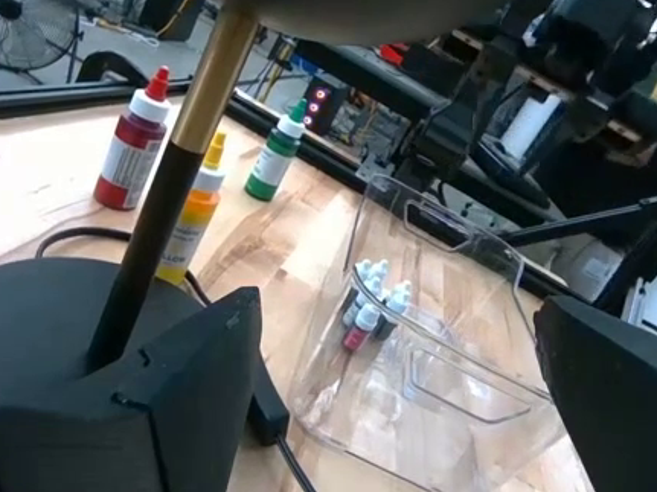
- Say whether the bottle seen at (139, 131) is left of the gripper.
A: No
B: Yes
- B
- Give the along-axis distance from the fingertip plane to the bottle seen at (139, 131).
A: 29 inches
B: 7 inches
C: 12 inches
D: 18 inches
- C
